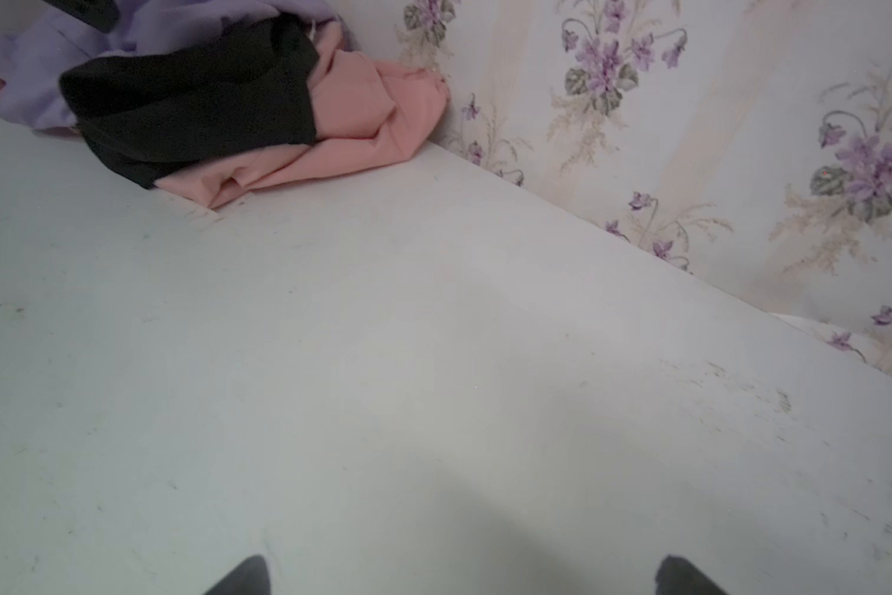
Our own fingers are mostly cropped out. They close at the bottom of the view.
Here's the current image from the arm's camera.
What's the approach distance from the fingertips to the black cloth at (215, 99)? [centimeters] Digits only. 30.9
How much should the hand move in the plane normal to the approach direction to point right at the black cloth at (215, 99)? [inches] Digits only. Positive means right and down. (-7.6, -4.5)
